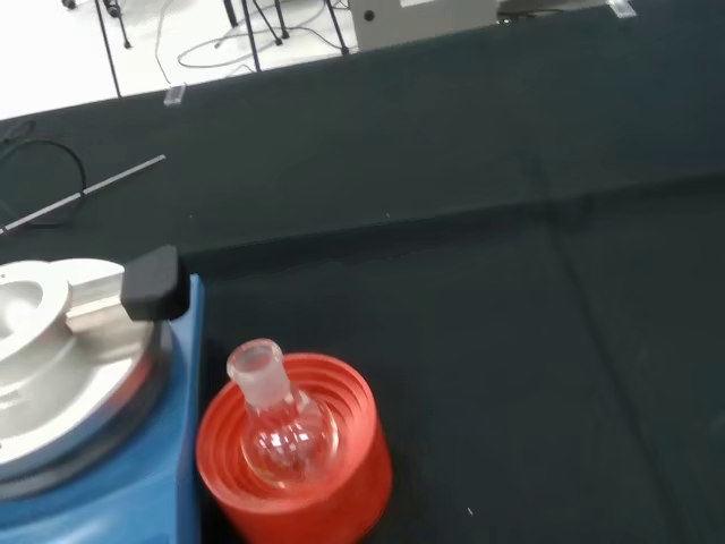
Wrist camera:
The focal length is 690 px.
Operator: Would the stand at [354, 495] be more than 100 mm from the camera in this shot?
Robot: Yes
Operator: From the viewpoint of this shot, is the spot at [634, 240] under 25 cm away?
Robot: No
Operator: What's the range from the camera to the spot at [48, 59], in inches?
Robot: 108 in
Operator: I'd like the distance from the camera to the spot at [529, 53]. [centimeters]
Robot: 71 cm
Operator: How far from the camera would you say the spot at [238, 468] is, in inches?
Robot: 14 in
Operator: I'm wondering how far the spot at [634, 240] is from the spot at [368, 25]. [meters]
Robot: 1.74 m
